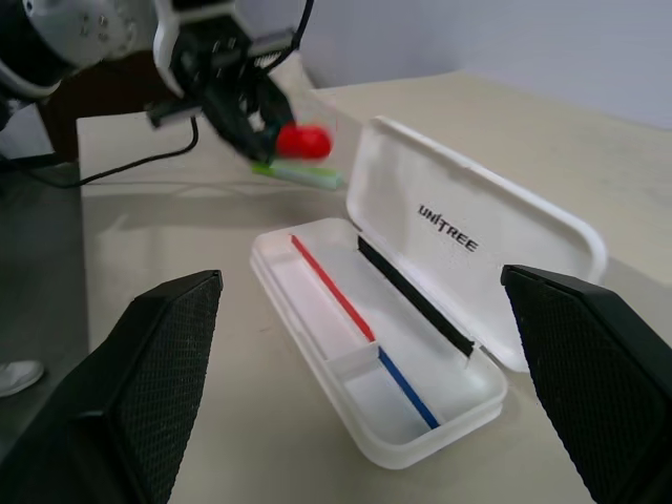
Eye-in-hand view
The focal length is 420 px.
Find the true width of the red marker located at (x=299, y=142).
16 millimetres.
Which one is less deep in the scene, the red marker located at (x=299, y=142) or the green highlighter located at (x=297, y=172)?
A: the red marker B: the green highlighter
A
